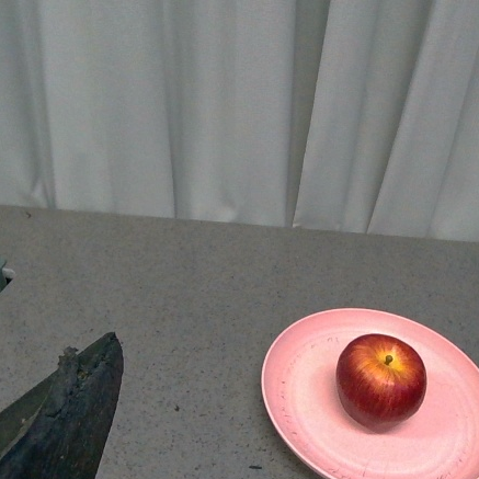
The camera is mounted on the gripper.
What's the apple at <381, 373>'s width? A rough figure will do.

Maybe 0.08m.

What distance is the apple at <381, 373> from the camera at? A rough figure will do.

Around 0.37m.

